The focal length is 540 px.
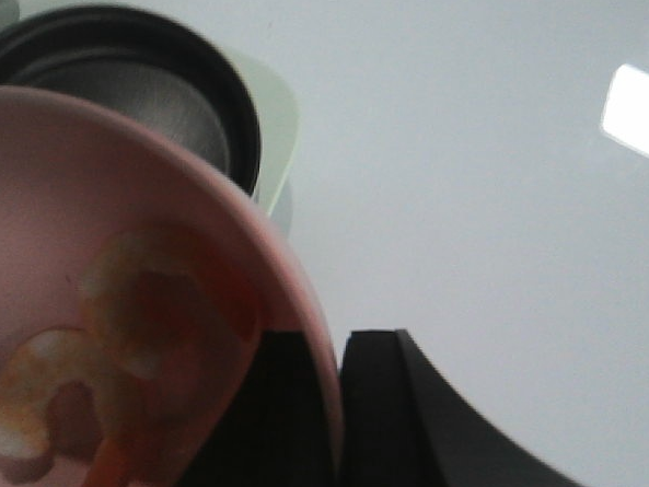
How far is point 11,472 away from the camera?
0.551ft

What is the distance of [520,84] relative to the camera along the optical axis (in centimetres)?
47.1

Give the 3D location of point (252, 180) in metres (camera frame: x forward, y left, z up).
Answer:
(0.306, 0.041, 0.036)

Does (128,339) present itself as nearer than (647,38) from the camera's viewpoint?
Yes

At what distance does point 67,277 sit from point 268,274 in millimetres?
69

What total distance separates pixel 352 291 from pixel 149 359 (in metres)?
0.22

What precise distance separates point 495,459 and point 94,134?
121 mm

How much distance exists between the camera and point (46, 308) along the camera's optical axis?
178 millimetres

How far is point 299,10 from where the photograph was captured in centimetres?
44.2

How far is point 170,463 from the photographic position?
0.571 feet

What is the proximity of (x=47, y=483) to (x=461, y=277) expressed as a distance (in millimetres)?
303

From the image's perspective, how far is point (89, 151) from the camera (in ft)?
0.48

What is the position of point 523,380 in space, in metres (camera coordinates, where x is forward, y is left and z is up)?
(0.390, -0.142, -0.097)

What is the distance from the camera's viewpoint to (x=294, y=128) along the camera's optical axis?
1.122 ft

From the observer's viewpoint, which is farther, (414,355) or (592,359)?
(592,359)

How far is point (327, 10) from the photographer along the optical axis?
0.45 metres

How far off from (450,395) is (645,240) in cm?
43.0

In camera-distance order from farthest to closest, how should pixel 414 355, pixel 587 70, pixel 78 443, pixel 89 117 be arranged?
1. pixel 587 70
2. pixel 78 443
3. pixel 89 117
4. pixel 414 355

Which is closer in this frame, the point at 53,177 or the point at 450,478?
the point at 450,478

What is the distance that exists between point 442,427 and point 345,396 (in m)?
0.02

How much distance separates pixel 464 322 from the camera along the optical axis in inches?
15.52

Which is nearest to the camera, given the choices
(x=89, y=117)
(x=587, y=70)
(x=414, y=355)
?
(x=414, y=355)

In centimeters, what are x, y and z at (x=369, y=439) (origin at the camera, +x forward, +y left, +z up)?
(9.1, -0.7, -3.2)
